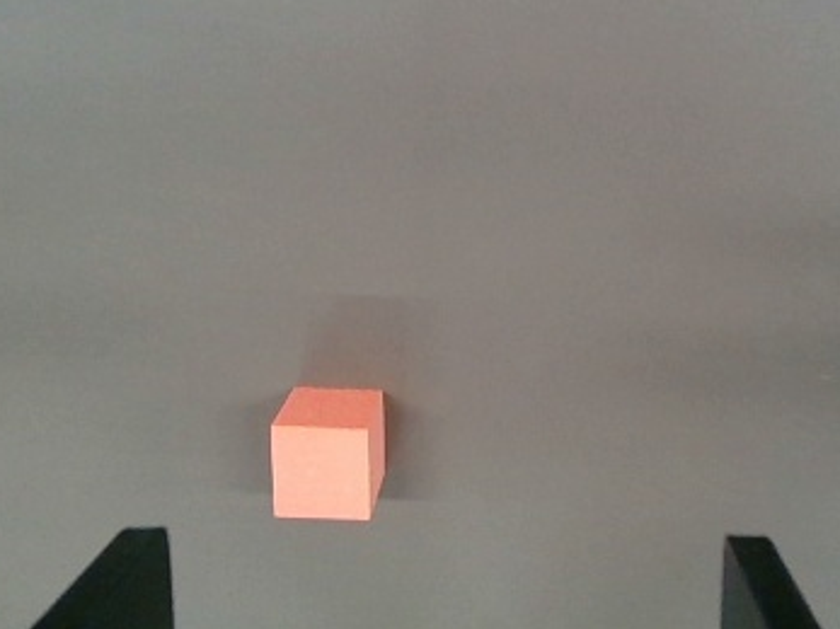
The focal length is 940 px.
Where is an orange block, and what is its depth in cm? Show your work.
Location: (330, 431)
Edge pixels: (328, 390), (328, 518)
Size in pixels = 518 − 390 = 128 px
Real size ≈ 8.0 cm
Distance from the camera = focal length × real size / size in pixels = 940 × 8.0 / 128 = 58.8 cm
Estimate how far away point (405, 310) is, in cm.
61.3
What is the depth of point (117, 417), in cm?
63.3
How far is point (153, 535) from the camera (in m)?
0.143
